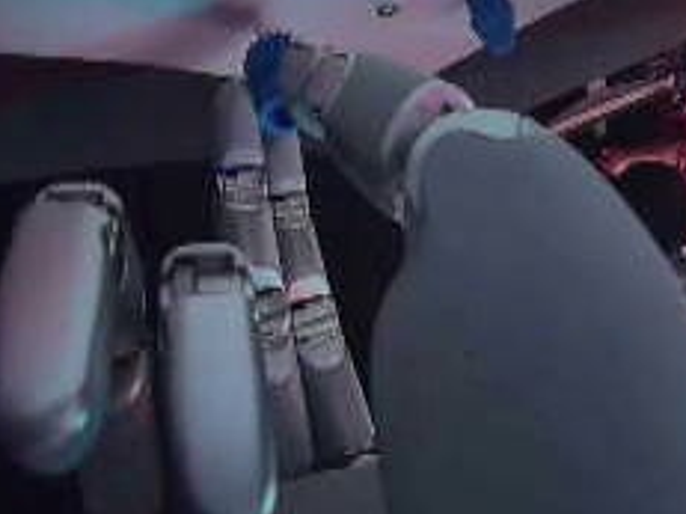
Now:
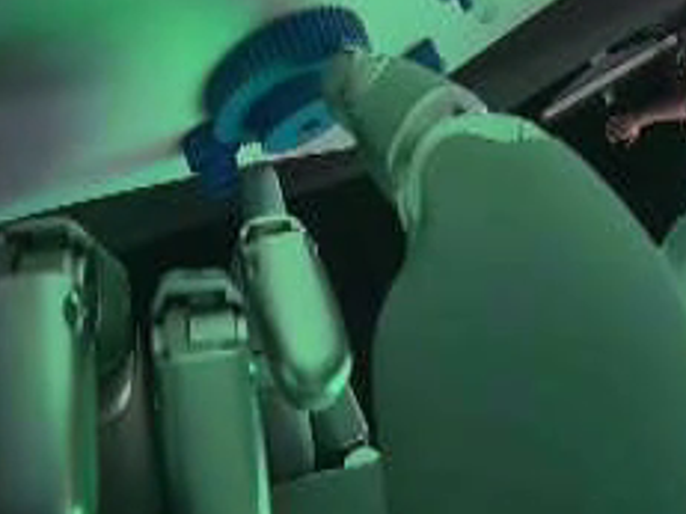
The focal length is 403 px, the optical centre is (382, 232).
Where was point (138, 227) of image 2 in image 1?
[145, 135]
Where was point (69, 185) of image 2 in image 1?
[89, 30]
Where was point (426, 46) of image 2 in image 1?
out of view
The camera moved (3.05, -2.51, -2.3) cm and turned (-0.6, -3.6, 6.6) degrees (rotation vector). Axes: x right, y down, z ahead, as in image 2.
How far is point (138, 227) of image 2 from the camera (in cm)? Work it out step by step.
In image 1: (145, 135)
Lens distortion: too large to triangulate
Estimated depth ~ 20.7 cm
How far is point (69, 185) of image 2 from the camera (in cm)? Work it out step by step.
In image 1: (89, 30)
Lens distortion: too large to triangulate
Estimated depth ~ 12.3 cm
